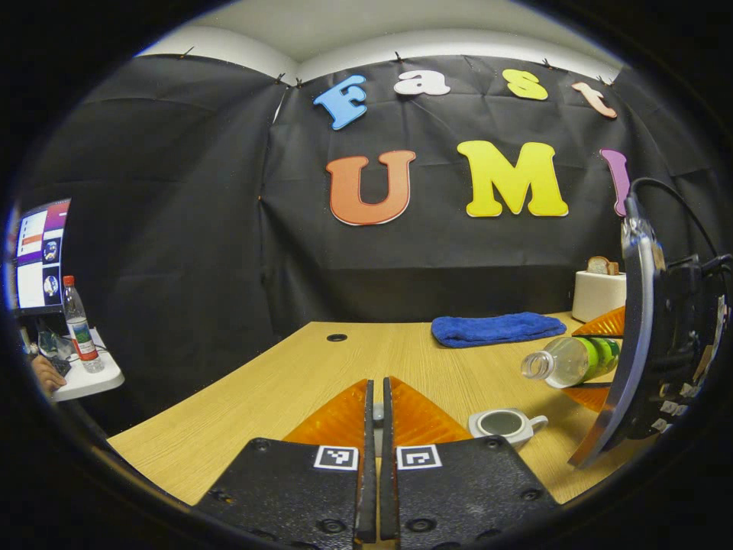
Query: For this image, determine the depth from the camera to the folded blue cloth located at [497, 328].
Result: 21.0 in
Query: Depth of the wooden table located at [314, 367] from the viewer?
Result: 17.4 in
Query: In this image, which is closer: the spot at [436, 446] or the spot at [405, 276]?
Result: the spot at [436, 446]
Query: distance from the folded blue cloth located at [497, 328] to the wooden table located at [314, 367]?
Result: 17.4 in
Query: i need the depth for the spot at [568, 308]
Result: 23.5 in
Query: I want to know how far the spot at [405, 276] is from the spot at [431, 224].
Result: 8.0 in
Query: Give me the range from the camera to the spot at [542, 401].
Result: 9.2 in
